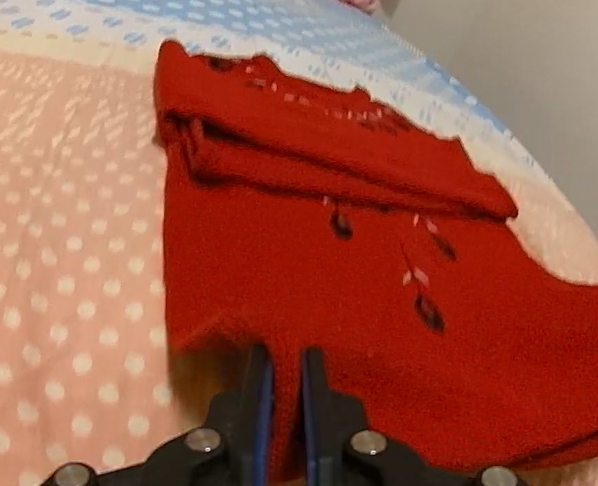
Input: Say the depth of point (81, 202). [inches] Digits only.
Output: 9.1
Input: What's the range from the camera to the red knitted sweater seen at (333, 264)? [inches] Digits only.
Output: 10.4
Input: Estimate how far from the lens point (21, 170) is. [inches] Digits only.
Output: 9.1
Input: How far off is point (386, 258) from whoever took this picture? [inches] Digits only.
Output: 11.4
